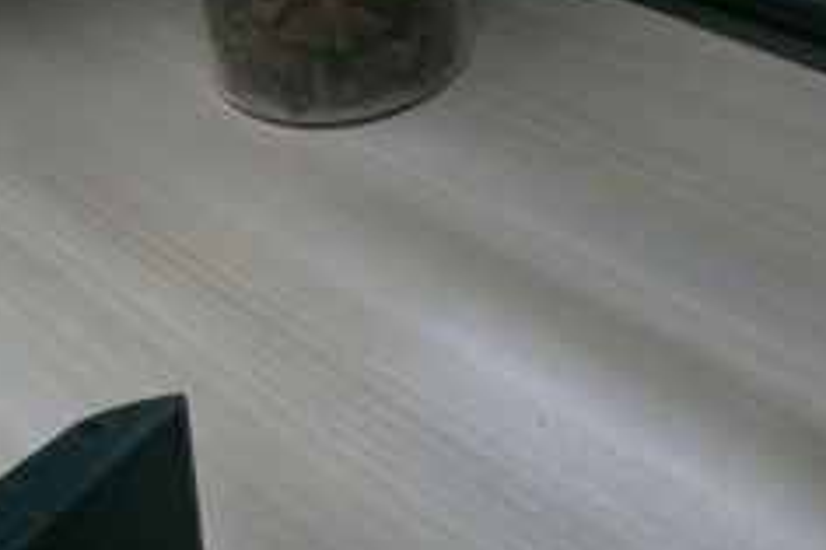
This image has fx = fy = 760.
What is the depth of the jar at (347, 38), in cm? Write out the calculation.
True size ≈ 5.7 cm
Edge pixels: (208, 38), (467, 38)
Size in the image = 467 − 208 = 259 px
Depth = focal length × true size ÷ size in the image = 760 × 5.7 ÷ 259 = 16.7 cm
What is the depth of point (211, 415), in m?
0.127
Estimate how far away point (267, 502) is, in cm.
11.8
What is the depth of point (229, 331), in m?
0.137
